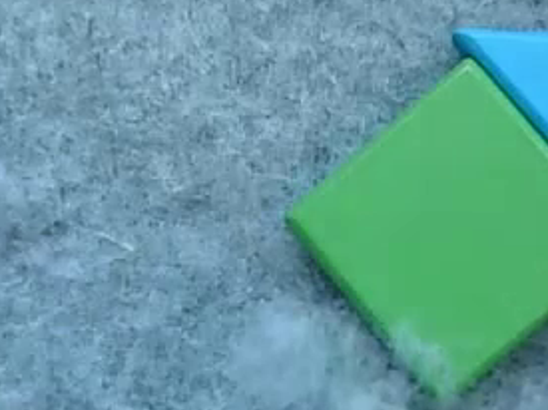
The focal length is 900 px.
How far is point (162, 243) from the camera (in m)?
0.134
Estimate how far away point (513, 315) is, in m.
0.119
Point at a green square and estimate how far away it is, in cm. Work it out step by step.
Pixel: (457, 229)
Endpoints: (377, 138), (537, 323)
Apparent span = √((537 − 377)² + (323 − 138)²) = 245 px
Actual span ≈ 3.3 cm
Distance = focal length × actual span / apparent span = 900 × 3.3 / 245 = 12.1 cm
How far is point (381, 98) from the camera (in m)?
0.133
